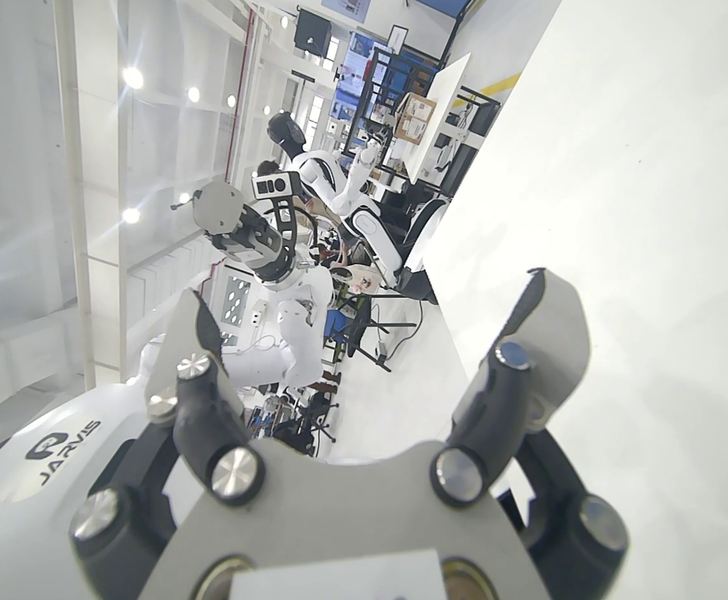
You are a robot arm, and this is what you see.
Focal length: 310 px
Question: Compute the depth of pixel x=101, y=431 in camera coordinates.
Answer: Approximately 0.35 m.

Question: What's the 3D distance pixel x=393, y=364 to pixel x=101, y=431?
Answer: 2.55 m

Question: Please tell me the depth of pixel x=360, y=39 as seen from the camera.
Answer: I'd say 3.71 m.

